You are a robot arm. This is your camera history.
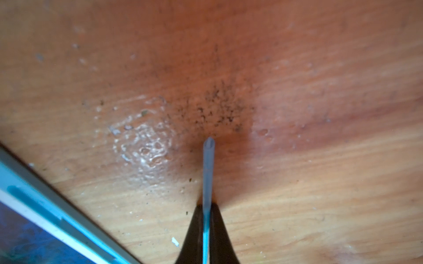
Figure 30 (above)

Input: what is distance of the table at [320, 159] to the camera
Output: The depth is 77 mm.
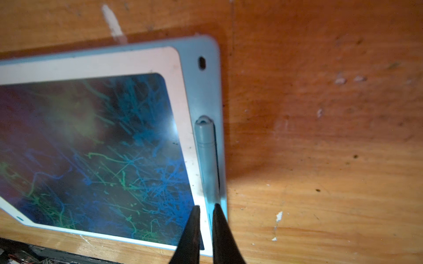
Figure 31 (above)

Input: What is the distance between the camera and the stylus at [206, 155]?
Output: I'd say 83 mm.
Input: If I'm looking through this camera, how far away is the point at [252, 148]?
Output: The camera is 84 mm from the point at [252, 148].
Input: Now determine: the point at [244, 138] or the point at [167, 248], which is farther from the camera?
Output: Farther: the point at [167, 248]
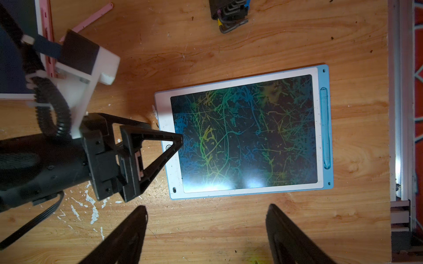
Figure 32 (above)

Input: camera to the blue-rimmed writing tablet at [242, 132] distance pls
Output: Its depth is about 253 mm.
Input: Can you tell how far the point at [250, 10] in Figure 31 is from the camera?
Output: Looks like 53 mm.
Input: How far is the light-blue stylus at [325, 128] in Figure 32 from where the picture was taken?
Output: It's roughly 239 mm from the lens.
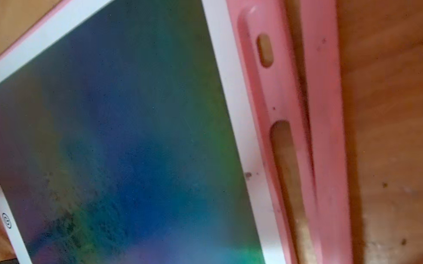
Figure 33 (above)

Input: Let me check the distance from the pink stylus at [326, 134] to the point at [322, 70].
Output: 16 mm or so.
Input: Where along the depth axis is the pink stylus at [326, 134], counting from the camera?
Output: The depth is 77 mm.
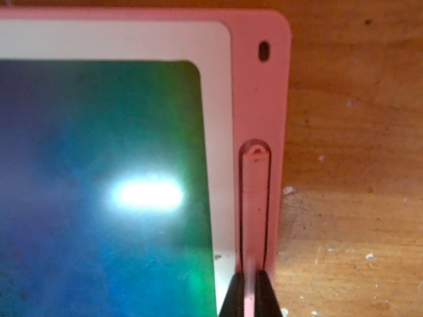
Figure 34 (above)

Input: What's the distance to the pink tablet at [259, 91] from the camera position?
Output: Estimated at 68 mm.
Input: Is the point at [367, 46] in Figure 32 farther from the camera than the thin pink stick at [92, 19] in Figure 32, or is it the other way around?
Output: The thin pink stick at [92, 19] in Figure 32.
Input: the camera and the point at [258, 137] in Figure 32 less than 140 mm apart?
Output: No
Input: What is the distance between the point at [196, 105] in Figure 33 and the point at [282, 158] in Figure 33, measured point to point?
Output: I'd say 36 mm.
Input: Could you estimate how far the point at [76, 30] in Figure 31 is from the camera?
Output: I'd say 65 mm.
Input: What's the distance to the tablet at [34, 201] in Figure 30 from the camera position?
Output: It's roughly 81 mm from the lens.
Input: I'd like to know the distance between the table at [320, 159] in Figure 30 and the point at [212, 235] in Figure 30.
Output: Best guess: 67 mm.
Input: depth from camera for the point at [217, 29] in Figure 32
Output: It's about 241 mm away.
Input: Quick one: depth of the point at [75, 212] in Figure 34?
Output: It's roughly 95 mm from the lens.
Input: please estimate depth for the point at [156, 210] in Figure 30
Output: It's 93 mm away.
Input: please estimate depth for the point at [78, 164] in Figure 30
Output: About 74 mm.
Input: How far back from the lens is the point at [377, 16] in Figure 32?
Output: Estimated at 216 mm.
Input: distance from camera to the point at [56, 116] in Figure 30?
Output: Maybe 62 mm.
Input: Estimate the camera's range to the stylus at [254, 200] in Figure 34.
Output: I'd say 82 mm.
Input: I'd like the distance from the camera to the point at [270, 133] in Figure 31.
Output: Roughly 77 mm from the viewpoint.
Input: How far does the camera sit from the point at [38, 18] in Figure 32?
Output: The depth is 268 mm.
